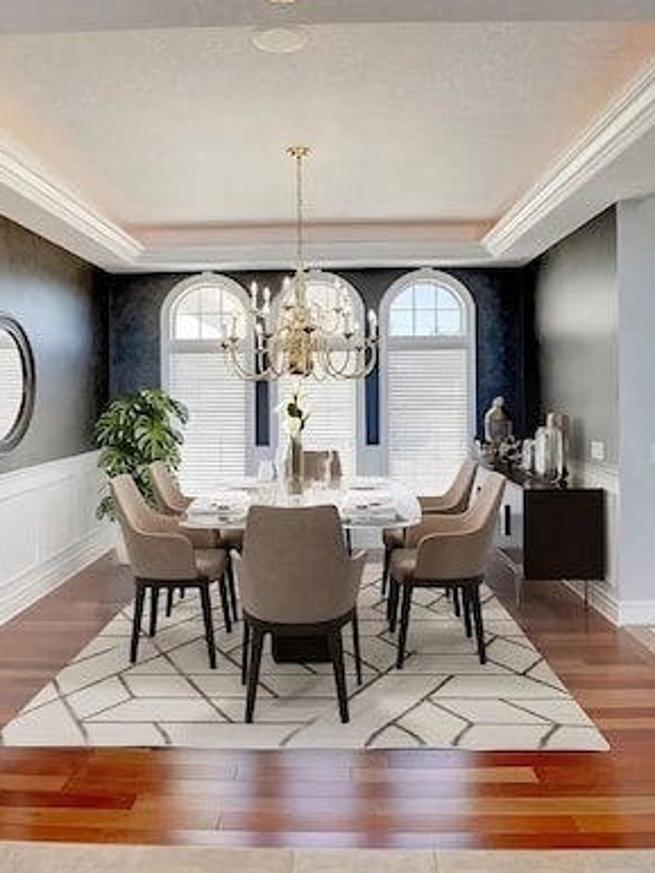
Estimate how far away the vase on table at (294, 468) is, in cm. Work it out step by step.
Opposite edges: (294, 434), (295, 494)
True size ≈ 37.8 cm
Size in pixels = √((295 − 294)² + (494 − 434)²) = 60 px
Focal length ≈ 790 px
Distance = focal length × true size ÷ size in pixels = 790 × 37.8 ÷ 60 = 497.7 cm
